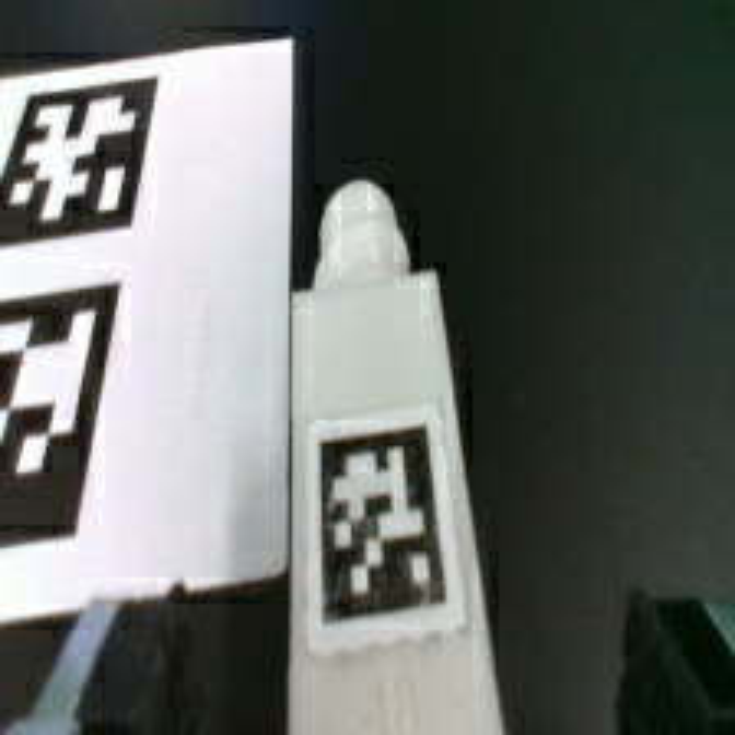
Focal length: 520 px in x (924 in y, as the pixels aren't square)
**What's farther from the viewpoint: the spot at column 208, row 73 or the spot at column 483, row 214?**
The spot at column 208, row 73

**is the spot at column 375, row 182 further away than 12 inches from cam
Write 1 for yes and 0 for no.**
0

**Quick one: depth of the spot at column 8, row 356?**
5.7 inches

